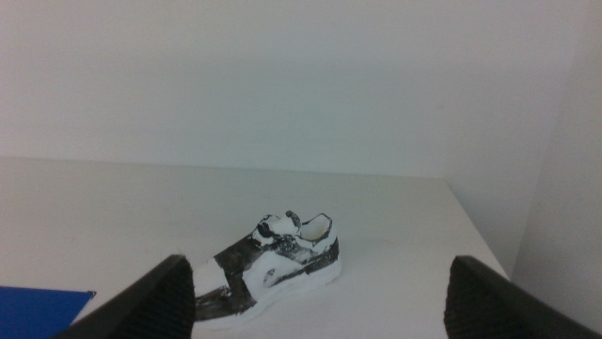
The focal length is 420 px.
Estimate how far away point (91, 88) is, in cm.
62.3
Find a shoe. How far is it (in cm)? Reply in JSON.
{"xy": [273, 261], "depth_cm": 36.0}
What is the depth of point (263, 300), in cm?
36.7
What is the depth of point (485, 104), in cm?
62.4
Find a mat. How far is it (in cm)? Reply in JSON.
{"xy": [42, 311], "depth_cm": 37.1}
